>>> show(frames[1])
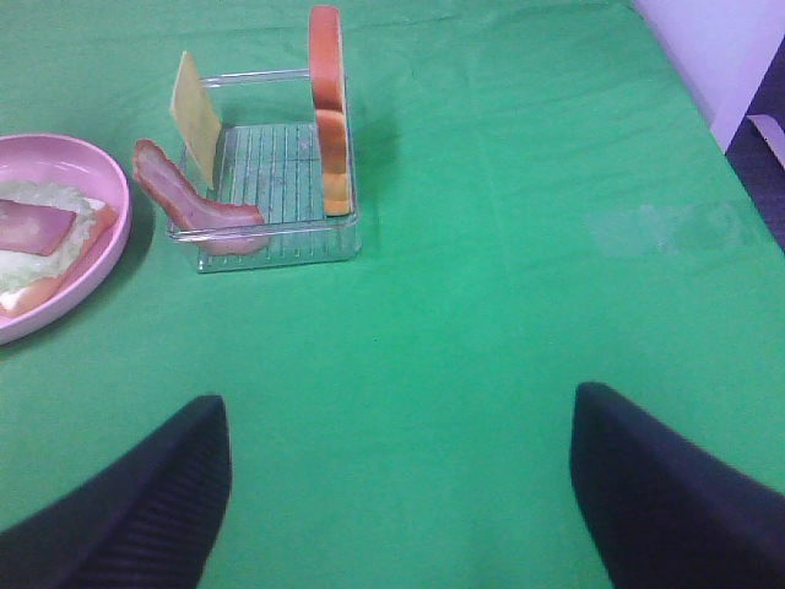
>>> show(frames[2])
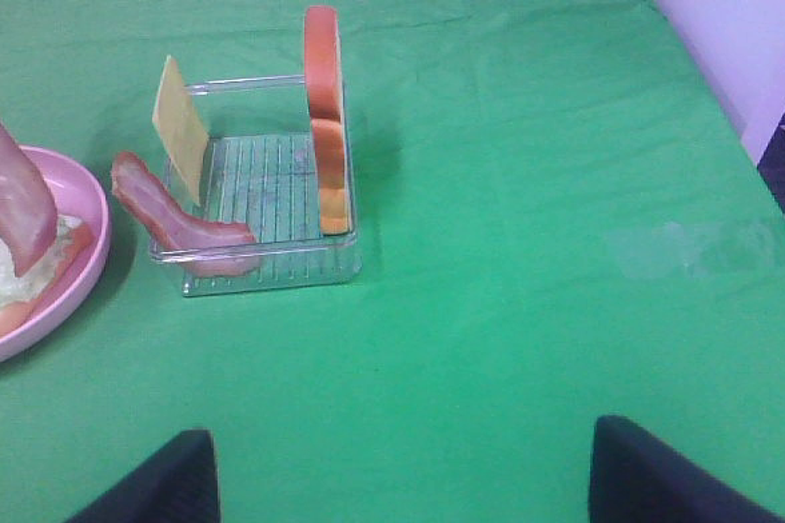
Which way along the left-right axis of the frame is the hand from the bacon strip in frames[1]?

right

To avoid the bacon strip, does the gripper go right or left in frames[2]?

right

